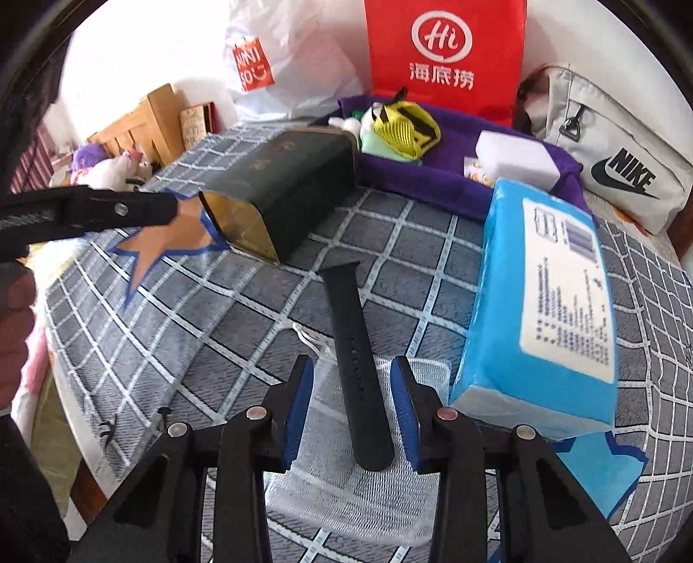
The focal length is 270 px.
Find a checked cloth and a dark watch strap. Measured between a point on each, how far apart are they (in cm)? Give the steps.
Checked cloth: pixel (243, 329), depth ≈ 16.9 cm
Dark watch strap: pixel (351, 329), depth ≈ 16.3 cm
Gap across the image ≈ 7.3 cm
Depth gap = 16.9 - 16.3 = 0.6 cm
Straight-line distance = √(gap across the image² + depth gap²) = √(7.3² + 0.6²) = 7.3 cm
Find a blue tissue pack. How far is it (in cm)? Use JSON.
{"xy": [542, 303], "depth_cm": 10.2}
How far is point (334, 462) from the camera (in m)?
0.120
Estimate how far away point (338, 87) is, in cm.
32.8
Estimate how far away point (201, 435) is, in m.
0.063
